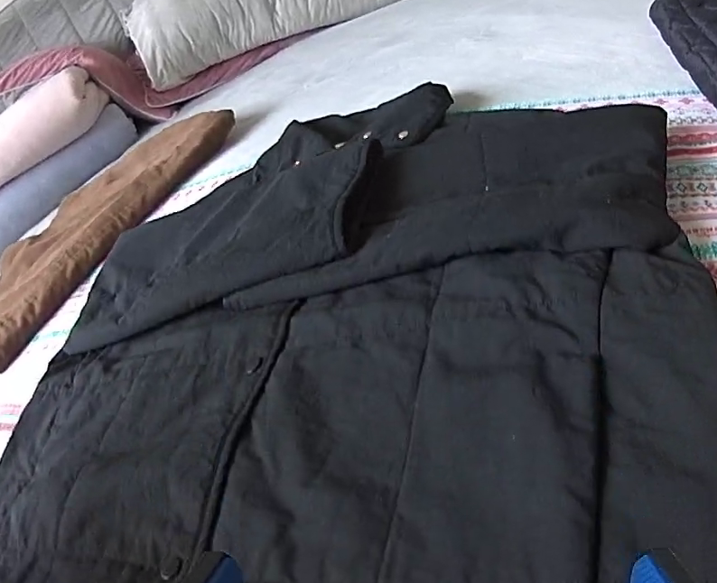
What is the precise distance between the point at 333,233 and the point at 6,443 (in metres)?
0.391

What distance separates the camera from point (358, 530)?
24.4 centimetres

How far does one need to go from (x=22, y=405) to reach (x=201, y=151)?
19.15 inches

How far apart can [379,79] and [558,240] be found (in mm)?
626

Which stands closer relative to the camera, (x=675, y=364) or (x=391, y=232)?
(x=675, y=364)

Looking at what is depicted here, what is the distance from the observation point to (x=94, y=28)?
1563mm

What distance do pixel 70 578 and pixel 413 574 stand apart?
0.807 feet

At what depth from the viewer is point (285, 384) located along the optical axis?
35.8cm

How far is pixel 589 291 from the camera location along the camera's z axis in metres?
0.305

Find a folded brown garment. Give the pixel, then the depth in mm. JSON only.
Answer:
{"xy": [92, 225], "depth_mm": 788}

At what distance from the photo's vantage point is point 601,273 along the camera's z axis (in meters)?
0.313

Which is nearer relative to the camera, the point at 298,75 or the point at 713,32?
the point at 713,32

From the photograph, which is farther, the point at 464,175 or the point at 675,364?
the point at 464,175

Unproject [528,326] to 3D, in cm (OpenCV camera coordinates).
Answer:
(9.5, 1.8, 30.3)

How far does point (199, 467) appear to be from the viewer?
0.328 metres

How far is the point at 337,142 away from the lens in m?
0.661

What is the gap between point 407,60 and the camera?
0.907 meters

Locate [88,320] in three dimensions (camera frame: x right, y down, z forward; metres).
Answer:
(-0.288, 0.019, 0.546)
